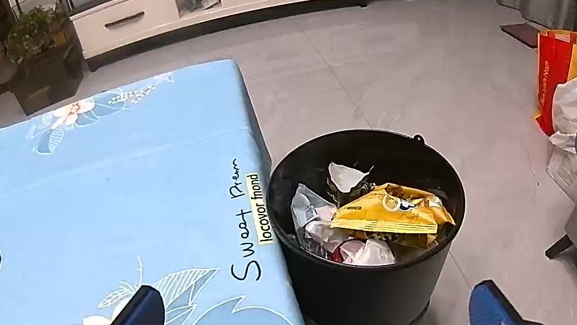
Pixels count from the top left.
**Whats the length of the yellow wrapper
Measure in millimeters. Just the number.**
117

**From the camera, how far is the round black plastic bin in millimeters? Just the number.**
329

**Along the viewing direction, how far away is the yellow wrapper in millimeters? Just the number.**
373

